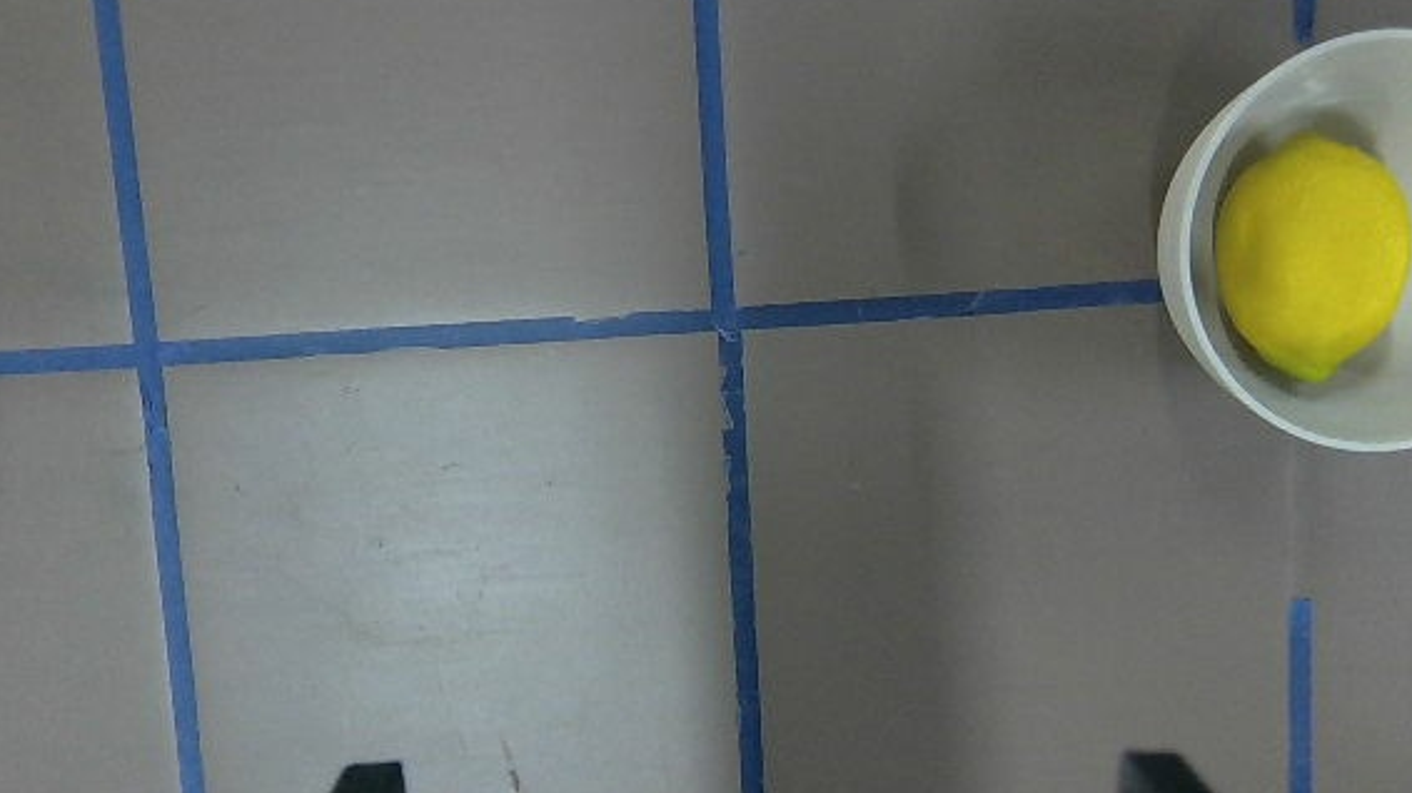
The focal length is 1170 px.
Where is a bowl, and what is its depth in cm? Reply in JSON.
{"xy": [1375, 88], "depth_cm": 46.4}
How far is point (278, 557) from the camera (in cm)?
50.2
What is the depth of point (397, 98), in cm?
46.9
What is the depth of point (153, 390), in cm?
48.9
